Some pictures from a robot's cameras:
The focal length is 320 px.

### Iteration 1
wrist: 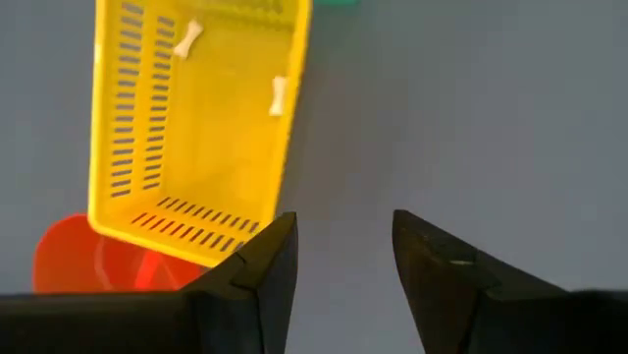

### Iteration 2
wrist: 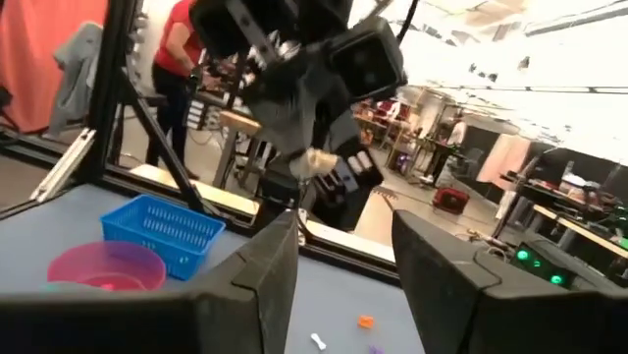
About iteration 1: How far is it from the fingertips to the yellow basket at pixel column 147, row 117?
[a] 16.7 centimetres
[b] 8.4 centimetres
a
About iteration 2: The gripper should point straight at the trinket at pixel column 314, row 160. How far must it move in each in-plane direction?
Left 1.0 centimetres; up 0.4 centimetres
